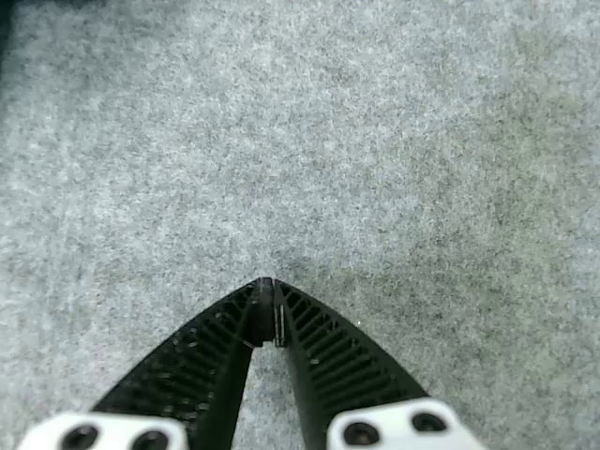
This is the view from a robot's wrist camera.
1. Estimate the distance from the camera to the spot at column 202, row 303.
14.1 cm
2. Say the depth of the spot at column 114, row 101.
15.3 cm
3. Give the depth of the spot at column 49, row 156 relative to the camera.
15.1 cm
